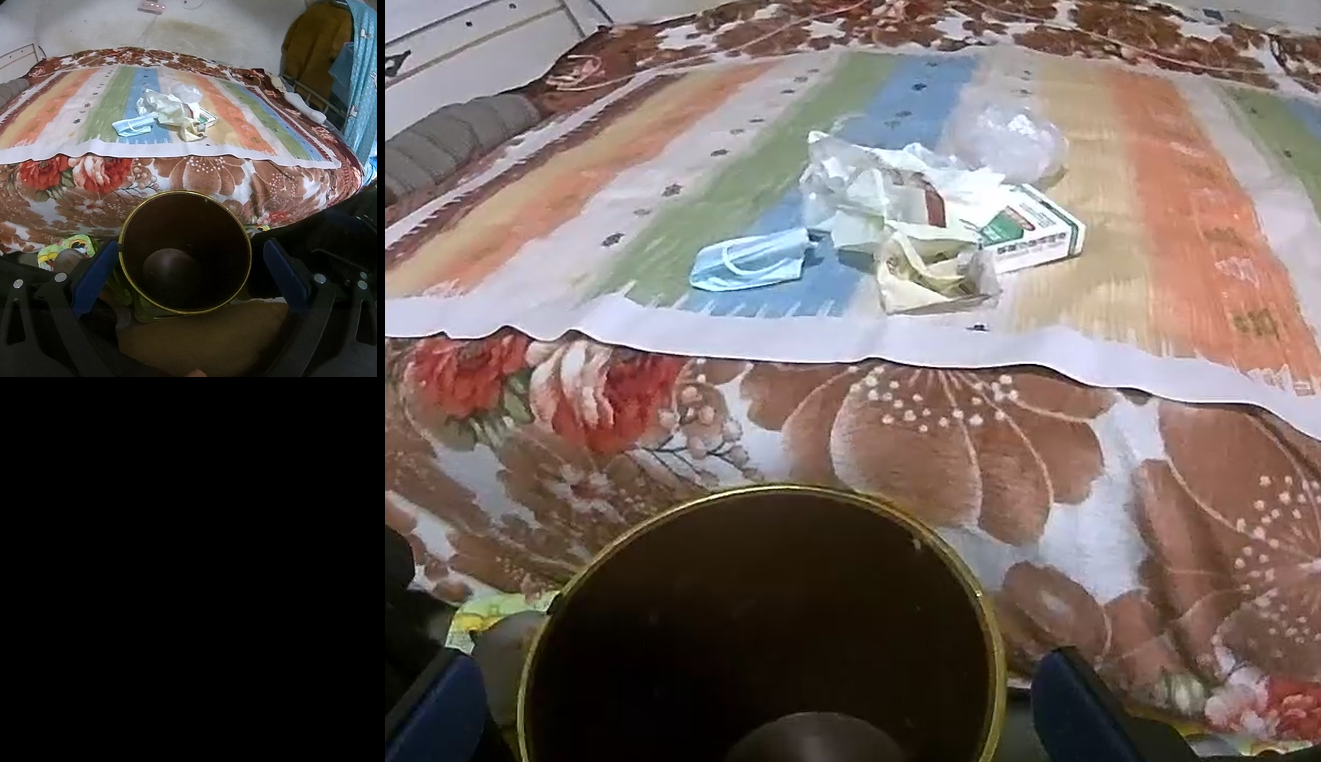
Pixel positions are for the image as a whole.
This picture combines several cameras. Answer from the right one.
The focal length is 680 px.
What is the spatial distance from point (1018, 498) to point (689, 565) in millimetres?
207

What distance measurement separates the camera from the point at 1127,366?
356mm

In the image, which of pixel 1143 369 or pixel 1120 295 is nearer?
pixel 1143 369

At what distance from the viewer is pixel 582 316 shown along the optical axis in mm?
445

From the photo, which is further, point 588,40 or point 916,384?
point 588,40

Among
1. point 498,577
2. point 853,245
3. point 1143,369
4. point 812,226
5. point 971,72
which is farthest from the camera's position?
point 971,72

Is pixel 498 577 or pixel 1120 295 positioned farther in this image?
pixel 498 577

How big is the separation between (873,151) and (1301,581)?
0.400 meters

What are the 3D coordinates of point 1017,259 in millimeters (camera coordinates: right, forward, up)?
(112, 450, 84)

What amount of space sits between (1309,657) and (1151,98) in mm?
761

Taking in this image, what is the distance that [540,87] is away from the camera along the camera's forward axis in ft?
4.035

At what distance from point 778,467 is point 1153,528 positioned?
0.211 metres

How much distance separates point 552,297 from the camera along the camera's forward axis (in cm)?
47.6

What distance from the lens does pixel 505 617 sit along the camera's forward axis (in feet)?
2.054

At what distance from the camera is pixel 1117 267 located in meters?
0.448

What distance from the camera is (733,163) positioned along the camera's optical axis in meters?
0.696

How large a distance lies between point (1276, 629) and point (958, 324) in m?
0.257

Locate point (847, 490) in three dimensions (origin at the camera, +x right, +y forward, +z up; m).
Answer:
(-0.003, 0.379, -0.061)

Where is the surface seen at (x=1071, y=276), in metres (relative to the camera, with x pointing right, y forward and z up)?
(0.149, 0.441, 0.072)

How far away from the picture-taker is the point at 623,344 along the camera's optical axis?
1.396 ft

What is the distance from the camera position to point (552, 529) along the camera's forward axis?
0.533m

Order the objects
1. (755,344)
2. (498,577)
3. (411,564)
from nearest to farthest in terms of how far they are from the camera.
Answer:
(411,564) → (755,344) → (498,577)

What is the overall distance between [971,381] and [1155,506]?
11.9 cm
